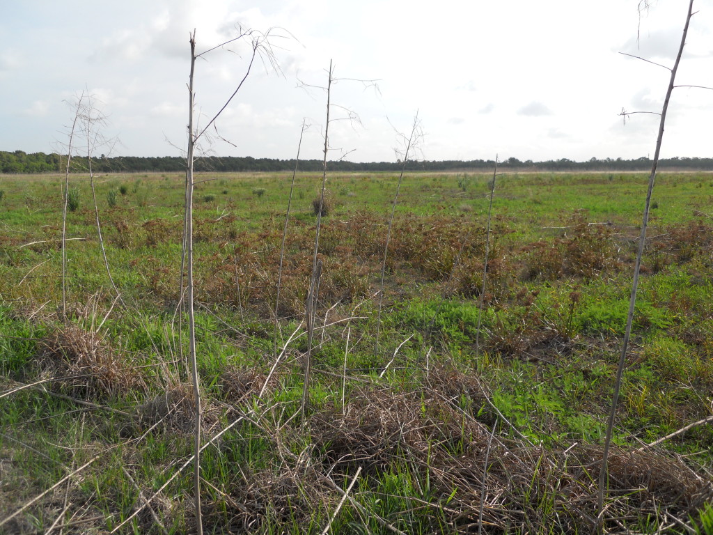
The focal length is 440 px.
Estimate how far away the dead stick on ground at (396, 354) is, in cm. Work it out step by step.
Opposite edges: (413, 333), (379, 378)
True span ~ 41.8 cm
Span in pixels = sqrt((413 - 379)**2 + (378 - 333)**2) = 56 px
Distance = focal length * true span / span in pixels = 440 * 41.8 / 56 = 328.4 cm
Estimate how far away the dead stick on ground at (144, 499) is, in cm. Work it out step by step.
Opposite edges: (122, 466), (166, 534)
True span ~ 34.4 cm
Span in pixels = sqrt((166 - 122)**2 + (534 - 466)**2) = 81 px
Distance = focal length * true span / span in pixels = 440 * 34.4 / 81 = 186.9 cm
